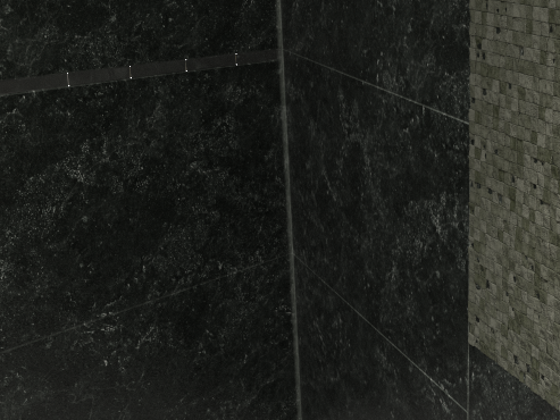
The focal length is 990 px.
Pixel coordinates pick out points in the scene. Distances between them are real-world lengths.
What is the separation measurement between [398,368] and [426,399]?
0.48 ft

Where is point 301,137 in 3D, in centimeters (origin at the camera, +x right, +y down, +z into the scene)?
(6, -18, 258)

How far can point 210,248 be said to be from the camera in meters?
2.59

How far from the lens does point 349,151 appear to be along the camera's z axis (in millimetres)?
2261

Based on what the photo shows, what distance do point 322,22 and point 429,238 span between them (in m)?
0.67

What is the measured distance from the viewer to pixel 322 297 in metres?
2.59

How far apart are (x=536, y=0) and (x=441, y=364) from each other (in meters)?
0.79

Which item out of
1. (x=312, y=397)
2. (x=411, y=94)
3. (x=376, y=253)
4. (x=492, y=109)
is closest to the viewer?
(x=492, y=109)

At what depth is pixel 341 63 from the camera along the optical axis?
2.24m

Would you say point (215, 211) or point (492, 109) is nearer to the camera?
point (492, 109)

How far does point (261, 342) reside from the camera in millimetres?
2768

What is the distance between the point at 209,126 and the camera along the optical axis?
2.52 meters

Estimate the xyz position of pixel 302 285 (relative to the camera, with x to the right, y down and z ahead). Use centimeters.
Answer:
(6, 20, 274)

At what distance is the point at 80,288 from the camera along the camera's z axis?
7.73 ft

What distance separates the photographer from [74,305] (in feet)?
7.72

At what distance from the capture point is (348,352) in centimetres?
245

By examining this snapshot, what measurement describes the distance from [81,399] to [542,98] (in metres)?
1.40

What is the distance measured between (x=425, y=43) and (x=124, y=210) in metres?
0.89

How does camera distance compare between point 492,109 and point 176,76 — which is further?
point 176,76

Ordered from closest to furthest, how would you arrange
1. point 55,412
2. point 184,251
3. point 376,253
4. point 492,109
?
point 492,109
point 376,253
point 55,412
point 184,251

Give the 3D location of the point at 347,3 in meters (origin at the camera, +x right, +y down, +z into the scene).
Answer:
(0.14, -0.44, 2.16)

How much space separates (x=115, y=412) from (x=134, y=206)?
1.61ft

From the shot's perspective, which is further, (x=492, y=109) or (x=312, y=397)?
(x=312, y=397)
